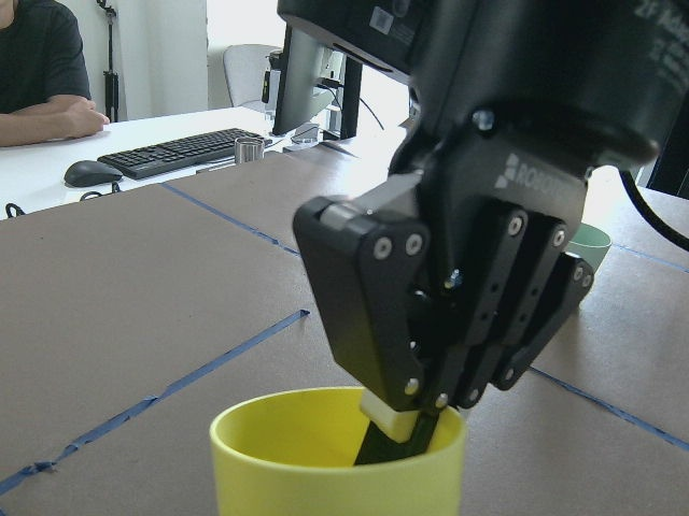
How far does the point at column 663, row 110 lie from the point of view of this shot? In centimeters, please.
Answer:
Approximately 13.6 centimeters.
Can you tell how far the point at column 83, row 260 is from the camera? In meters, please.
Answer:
Approximately 0.576 meters.
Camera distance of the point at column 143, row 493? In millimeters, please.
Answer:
Approximately 328 millimeters.
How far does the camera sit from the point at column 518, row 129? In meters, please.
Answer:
Approximately 0.147 meters.
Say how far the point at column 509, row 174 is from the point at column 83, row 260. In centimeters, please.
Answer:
Approximately 55.1 centimeters.
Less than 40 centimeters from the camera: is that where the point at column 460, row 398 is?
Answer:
Yes.
